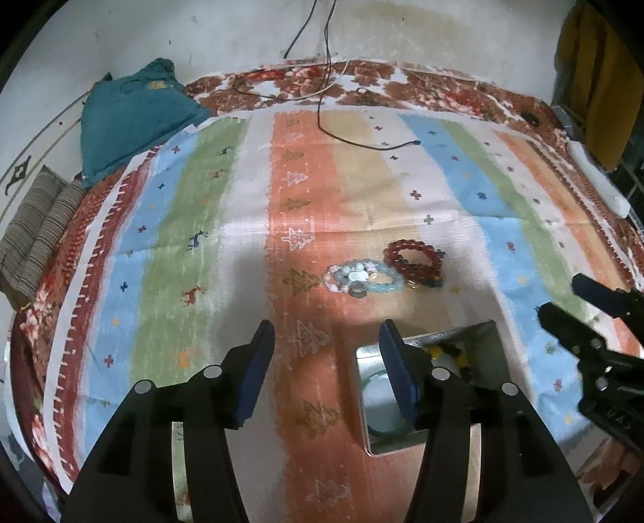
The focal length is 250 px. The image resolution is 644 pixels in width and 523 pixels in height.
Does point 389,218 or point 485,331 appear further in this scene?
point 389,218

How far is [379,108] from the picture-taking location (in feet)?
1.829

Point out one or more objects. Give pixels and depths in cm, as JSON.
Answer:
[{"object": "tin", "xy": [493, 334], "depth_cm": 18.8}]

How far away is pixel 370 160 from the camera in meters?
0.416

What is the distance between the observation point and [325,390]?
0.214m

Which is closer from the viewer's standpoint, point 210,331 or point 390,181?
point 210,331

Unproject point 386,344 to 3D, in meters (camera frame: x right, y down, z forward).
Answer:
(0.027, 0.035, 0.105)

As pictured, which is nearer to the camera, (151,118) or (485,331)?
(485,331)

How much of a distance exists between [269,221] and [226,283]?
10.5cm

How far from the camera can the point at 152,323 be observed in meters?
0.246

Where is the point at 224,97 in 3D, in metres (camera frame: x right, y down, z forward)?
(-0.315, -0.518, 0.590)

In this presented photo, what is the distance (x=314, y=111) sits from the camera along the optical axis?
1.726 ft

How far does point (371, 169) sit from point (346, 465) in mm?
424

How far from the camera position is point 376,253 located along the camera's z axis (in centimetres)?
31.0

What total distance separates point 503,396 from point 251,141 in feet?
1.753

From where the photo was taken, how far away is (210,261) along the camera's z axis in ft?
0.963

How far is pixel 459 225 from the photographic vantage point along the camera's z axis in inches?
12.97

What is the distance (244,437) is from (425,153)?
54.2 centimetres
